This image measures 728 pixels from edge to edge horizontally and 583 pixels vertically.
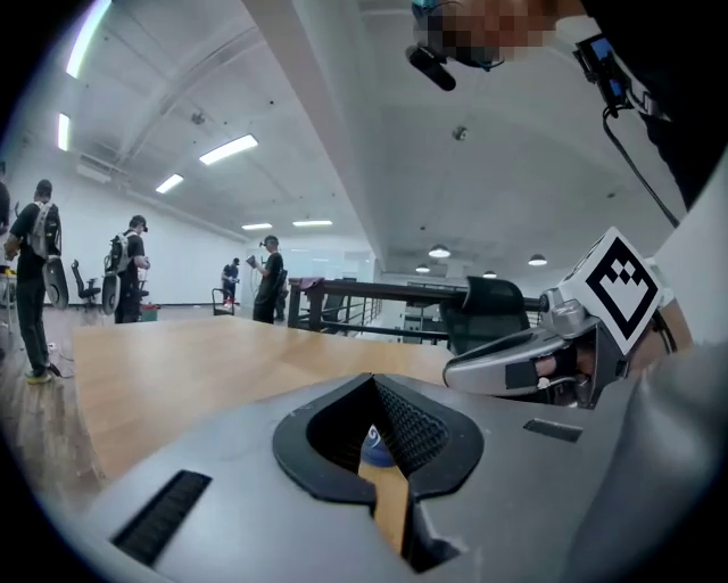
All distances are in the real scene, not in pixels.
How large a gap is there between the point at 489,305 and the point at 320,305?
0.857m

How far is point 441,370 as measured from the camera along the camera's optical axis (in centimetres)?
47.6

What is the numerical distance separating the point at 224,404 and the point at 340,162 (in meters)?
1.876

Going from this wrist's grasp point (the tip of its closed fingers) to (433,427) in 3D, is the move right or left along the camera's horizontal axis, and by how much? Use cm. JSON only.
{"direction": "right", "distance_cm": 1.8}

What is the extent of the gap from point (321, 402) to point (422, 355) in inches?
24.30

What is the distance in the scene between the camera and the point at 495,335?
2.098ft

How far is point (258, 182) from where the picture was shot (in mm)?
3092

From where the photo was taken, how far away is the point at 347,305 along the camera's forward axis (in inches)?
86.46

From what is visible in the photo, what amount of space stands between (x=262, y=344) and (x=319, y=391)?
59.1 cm

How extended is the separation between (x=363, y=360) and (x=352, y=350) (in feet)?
0.337

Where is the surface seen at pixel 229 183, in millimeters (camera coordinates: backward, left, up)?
(-2898, 3139, 2384)

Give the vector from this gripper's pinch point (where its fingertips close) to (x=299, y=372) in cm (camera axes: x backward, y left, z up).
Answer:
(-28.0, 17.9, -15.7)

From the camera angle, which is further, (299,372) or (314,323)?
(314,323)

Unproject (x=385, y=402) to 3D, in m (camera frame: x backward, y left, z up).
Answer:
(-0.088, -0.010, -0.065)

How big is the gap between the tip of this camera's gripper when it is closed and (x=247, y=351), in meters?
0.529

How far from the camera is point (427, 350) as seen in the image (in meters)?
0.688

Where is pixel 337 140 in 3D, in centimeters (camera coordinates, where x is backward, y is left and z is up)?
(-117.1, 25.9, 125.1)

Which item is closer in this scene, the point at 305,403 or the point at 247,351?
the point at 305,403

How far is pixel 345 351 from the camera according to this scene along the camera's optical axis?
0.594m

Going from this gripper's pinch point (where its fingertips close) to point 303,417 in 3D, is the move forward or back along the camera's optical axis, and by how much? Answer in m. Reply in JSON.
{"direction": "back", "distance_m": 0.052}

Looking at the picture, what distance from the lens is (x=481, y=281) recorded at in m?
0.699

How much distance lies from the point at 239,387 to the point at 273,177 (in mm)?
4154

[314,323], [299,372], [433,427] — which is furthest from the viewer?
[314,323]

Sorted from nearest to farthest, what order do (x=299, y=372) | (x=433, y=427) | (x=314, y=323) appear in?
1. (x=433, y=427)
2. (x=299, y=372)
3. (x=314, y=323)

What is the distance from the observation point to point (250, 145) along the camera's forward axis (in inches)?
66.42

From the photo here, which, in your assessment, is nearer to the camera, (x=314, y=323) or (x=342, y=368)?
(x=342, y=368)

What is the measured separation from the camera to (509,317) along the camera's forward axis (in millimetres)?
693
